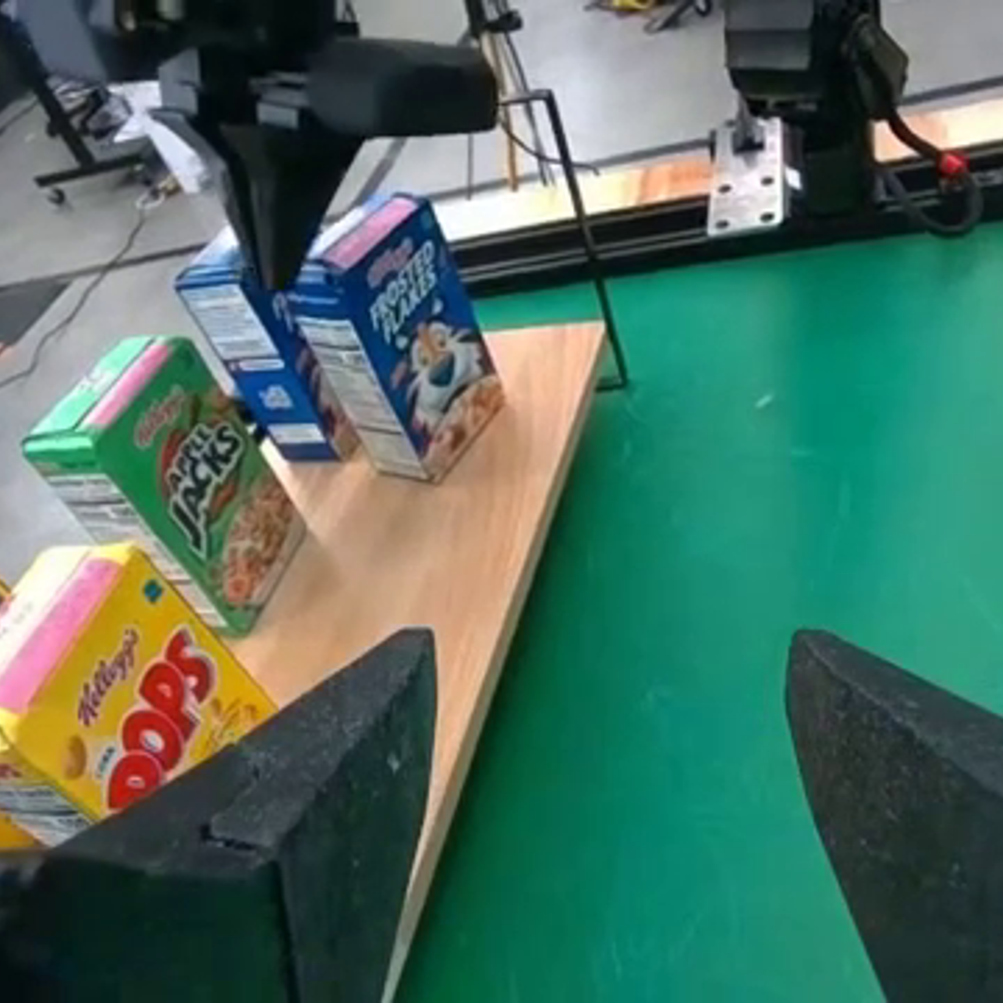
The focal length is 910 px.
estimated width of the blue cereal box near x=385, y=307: 3 inches.
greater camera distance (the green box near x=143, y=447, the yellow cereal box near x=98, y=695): The green box.
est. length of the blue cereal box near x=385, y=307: 5 inches.
